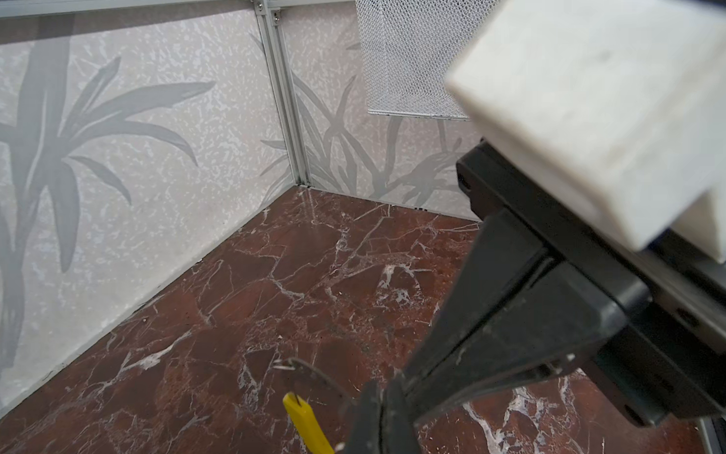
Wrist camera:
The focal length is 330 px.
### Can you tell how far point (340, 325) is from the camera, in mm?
468 millimeters

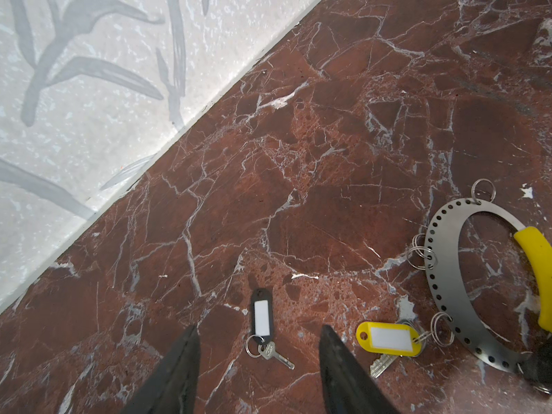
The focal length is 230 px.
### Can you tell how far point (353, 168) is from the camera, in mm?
285 millimeters

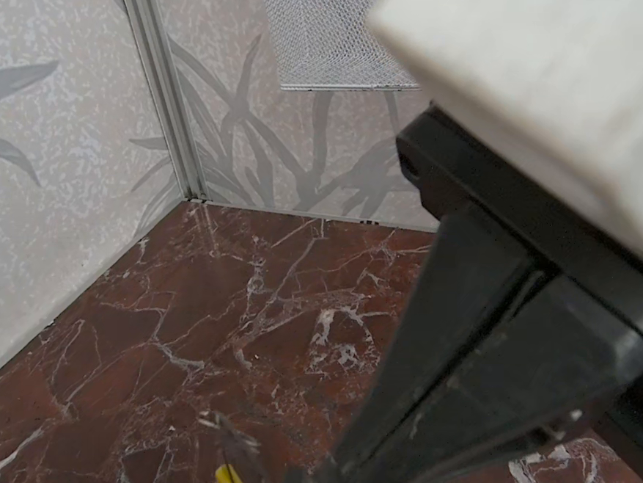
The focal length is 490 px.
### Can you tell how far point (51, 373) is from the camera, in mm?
539 millimeters

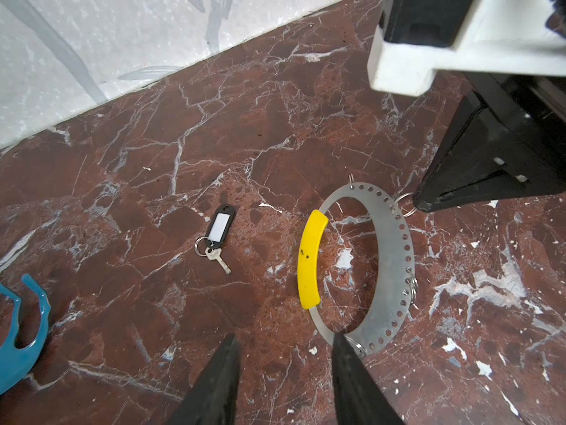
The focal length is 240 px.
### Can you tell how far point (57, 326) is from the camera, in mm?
228 millimeters

